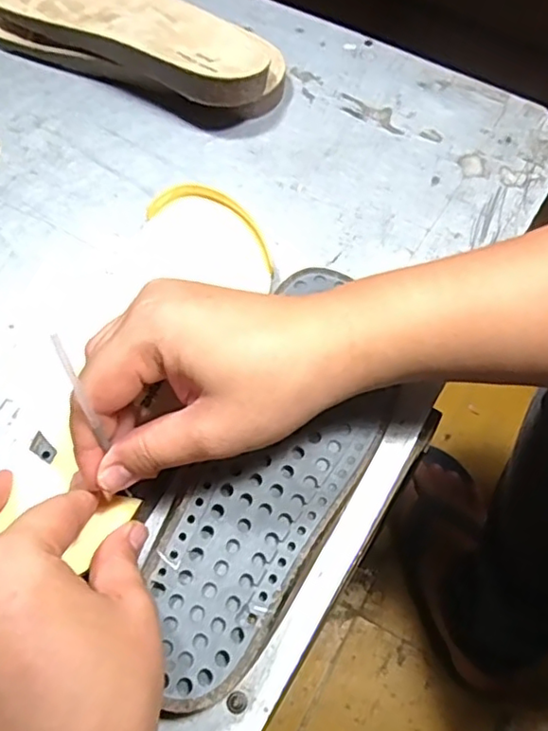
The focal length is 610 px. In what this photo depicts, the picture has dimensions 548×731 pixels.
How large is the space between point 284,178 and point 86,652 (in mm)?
350

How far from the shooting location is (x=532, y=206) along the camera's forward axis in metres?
0.450

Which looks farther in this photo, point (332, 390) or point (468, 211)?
point (468, 211)

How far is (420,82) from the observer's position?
1.657ft

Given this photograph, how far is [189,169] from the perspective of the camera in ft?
1.527

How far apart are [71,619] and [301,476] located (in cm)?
14.8

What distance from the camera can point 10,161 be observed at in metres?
0.480

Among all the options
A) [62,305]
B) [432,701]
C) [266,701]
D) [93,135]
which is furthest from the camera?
[432,701]

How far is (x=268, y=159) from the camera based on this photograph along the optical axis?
1.543 ft

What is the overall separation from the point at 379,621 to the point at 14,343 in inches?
22.02

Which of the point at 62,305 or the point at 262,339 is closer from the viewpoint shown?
the point at 262,339

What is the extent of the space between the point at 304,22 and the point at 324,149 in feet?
0.474

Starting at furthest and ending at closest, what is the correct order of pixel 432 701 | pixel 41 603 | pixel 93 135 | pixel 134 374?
1. pixel 432 701
2. pixel 93 135
3. pixel 134 374
4. pixel 41 603

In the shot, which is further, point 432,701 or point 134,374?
point 432,701

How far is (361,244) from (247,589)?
24.6 cm

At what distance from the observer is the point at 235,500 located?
1.108ft

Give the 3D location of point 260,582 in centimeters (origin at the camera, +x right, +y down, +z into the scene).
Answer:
(-0.7, 11.4, 31.7)

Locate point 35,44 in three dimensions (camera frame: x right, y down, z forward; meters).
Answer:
(-0.195, -0.262, 0.517)

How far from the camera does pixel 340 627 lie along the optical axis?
29.25 inches

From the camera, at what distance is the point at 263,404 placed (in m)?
0.282

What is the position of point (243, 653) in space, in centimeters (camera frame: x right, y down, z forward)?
(-1.5, 14.4, 30.1)

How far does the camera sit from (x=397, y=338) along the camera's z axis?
0.946 feet

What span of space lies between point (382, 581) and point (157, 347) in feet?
1.945
